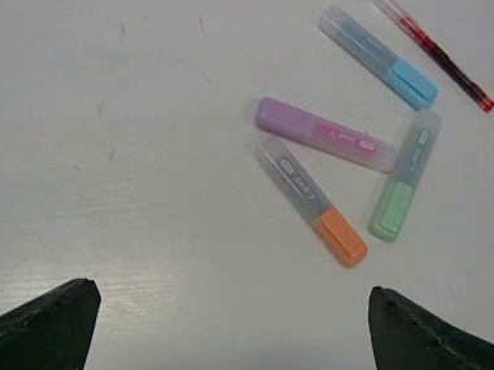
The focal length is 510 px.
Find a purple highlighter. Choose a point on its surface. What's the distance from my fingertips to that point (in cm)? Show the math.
Where the fingertips would meet: at (229, 295), depth ≈ 14.9 cm
Purple highlighter: at (277, 117), depth ≈ 39.0 cm
Ahead = object depth − fingertip depth = 39.0 − 14.9 = 24.1 cm
Right of the fingertips ≈ 2.7 cm
Down from the fingertips ≈ -11.0 cm
Straight-line distance = √(ahead² + right² + down²) = √(24.1² + 2.7² + (-11.0)²) = 26.6 cm
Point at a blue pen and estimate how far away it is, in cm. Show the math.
Pixel: (343, 28)
Edges: (325, 12), (431, 103)
Size in the image = √((431 − 325)² + (103 − 12)²) = 140 px
Actual size ≈ 11.7 cm
Distance = focal length × actual size / size in the image = 510 × 11.7 / 140 = 42.6 cm
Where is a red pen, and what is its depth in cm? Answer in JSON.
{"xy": [385, 1], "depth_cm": 44.2}
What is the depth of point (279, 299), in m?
0.377
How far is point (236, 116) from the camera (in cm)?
39.8
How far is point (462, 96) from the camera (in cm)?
43.8
